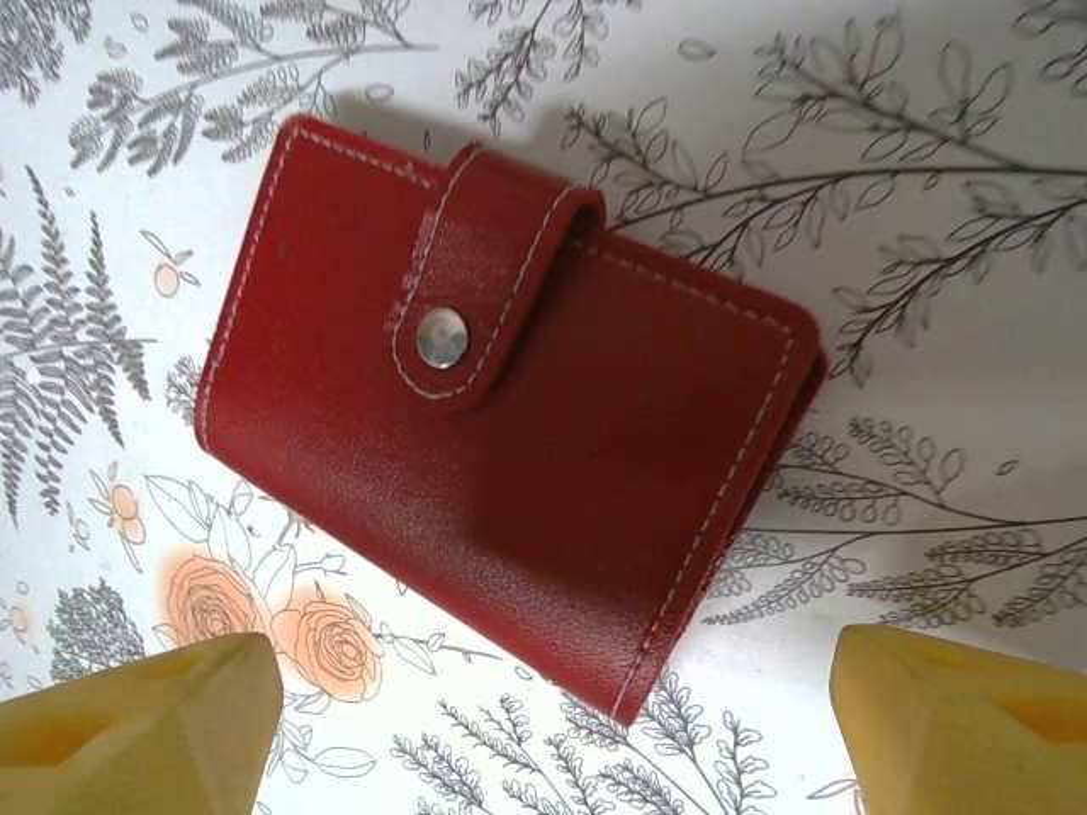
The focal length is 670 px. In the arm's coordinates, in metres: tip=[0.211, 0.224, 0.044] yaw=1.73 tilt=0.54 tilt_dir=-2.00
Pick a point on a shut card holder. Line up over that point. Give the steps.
Shut card holder: pixel (510, 442)
Where the gripper would land: (592, 619)
Gap right in the picture ≈ -0.014 m
Gap up in the picture ≈ 0.028 m
Picture right, in the arm's axes = (cos(yaw), sin(yaw)) = (cos(1.73), sin(1.73)) = (-0.159, 0.987)
Picture up, in the arm's axes = (-sin(yaw), cos(yaw)) = (-0.987, -0.159)
Move = gap right · picture right + gap up · picture up = -0.014 · (-0.159, 0.987) + 0.028 · (-0.987, -0.159) = (-0.025, -0.018) m
Goal = tip + move = (0.211, 0.224) + (-0.025, -0.018) = (0.186, 0.206) m
Length of the move = √((-0.025)² + (-0.018)²) = 0.031 m
Lined up before the move (within 0.02 m)? 0.031 ≥ 0.02, so no
